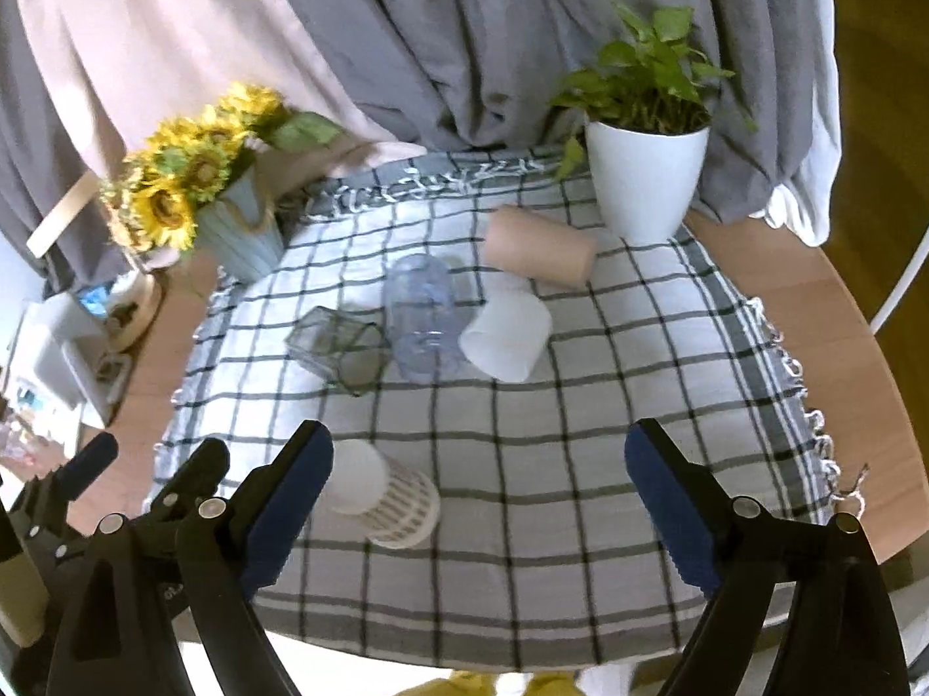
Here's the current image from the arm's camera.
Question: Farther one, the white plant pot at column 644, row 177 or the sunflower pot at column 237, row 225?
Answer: The sunflower pot, I'd say.

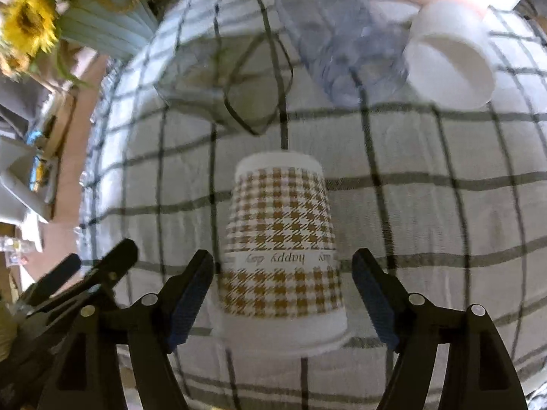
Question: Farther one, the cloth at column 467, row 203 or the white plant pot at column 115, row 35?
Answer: The white plant pot, I'd say.

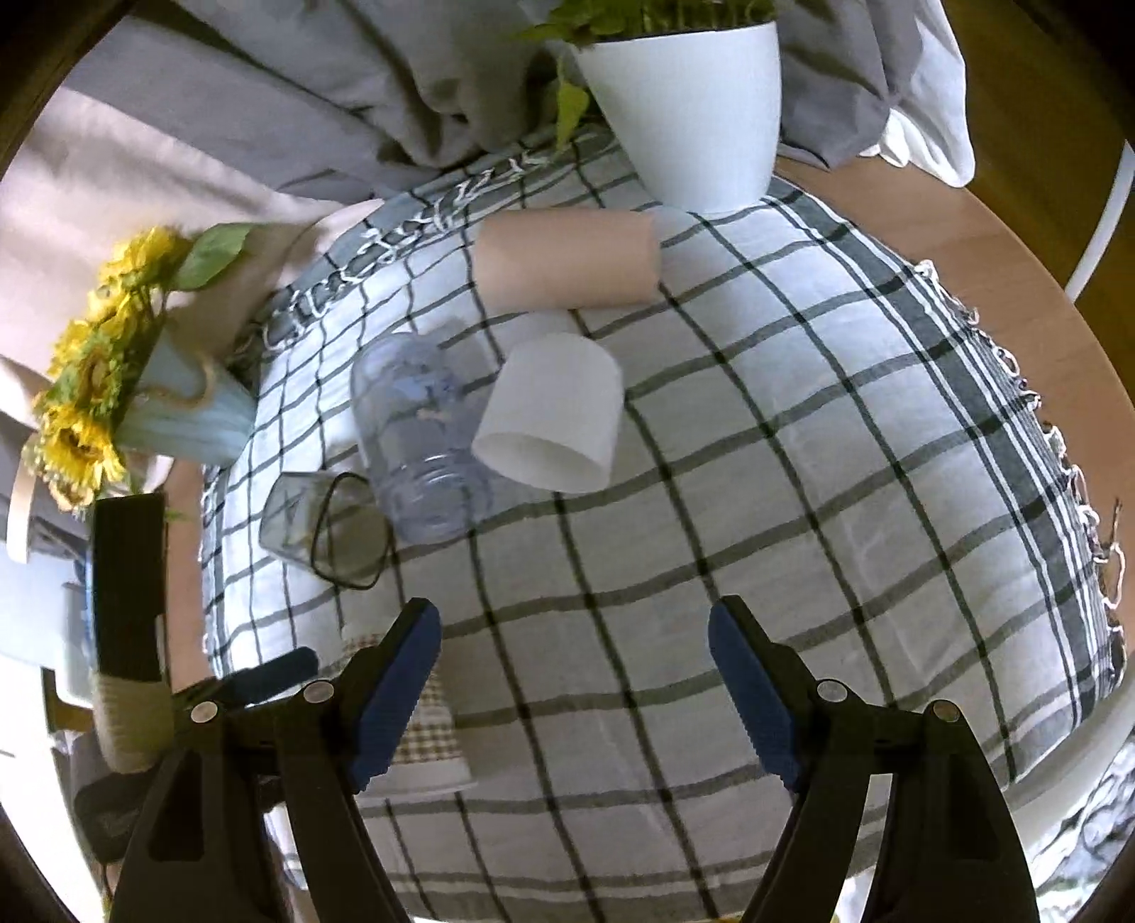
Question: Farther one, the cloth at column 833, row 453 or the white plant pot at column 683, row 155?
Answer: The white plant pot, I'd say.

